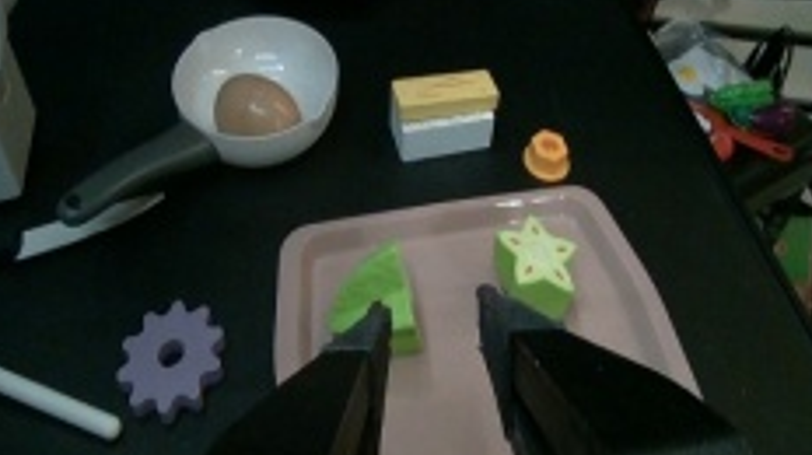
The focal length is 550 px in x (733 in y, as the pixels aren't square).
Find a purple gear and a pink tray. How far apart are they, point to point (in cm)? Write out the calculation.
Purple gear: at (169, 365), depth ≈ 30.4 cm
Pink tray: at (442, 442), depth ≈ 28.6 cm
Offset in the image plane ≈ 15.4 cm
Depth offset = 30.4 - 28.6 = 1.8 cm
Distance = sqrt(offset in the image plane^2 + depth offset^2) = sqrt(15.4^2 + 1.8^2) = 15.5 cm
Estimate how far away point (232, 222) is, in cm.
36.2
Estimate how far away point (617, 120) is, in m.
0.448
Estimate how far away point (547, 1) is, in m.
0.543
